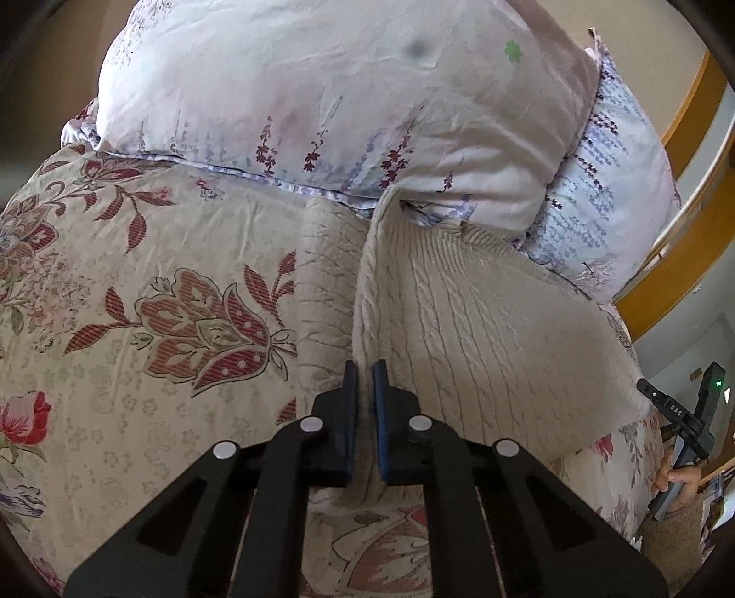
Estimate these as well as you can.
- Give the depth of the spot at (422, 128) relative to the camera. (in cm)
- 19.1 cm
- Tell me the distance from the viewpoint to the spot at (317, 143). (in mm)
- 190 mm
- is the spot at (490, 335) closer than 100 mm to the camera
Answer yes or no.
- no
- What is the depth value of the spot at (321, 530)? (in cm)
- 9.6 cm
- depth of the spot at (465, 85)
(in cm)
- 16.3 cm
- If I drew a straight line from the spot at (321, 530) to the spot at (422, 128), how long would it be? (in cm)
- 26.7 cm
